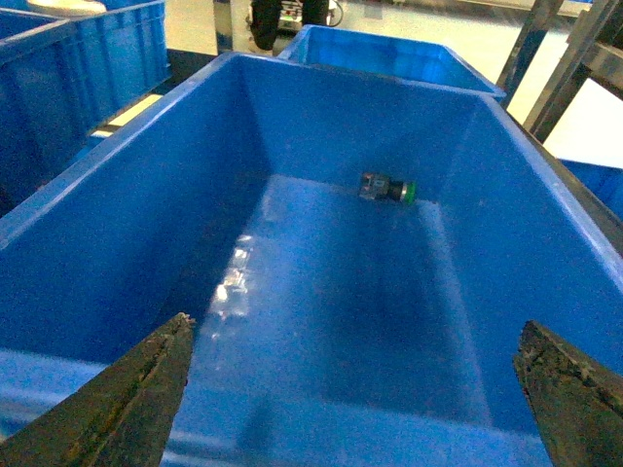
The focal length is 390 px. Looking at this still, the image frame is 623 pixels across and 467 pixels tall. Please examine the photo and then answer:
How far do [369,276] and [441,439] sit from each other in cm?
32.5

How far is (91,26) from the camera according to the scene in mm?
617

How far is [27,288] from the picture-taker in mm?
202

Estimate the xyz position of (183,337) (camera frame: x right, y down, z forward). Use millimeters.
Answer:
(-32, 23, 92)

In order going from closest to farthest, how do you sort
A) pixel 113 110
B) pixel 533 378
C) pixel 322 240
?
pixel 533 378 < pixel 322 240 < pixel 113 110

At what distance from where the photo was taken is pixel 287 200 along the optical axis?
558 millimetres

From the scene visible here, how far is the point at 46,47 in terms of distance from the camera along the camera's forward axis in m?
0.487

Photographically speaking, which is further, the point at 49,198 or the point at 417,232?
the point at 417,232

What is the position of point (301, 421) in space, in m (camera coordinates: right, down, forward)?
(-0.006, 0.063, 0.135)

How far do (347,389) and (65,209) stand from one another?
0.832 feet

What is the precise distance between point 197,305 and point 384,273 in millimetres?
215

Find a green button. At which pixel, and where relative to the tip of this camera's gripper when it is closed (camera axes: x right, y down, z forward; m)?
[388,188], offset (0.093, -0.098, 0.465)

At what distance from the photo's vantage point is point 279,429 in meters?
0.132

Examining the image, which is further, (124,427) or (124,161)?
(124,161)

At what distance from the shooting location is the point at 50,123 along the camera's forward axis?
516mm

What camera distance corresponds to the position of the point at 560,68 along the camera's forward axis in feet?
2.772

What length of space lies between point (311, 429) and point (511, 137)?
1.246 feet

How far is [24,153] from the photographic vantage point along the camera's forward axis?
470 mm
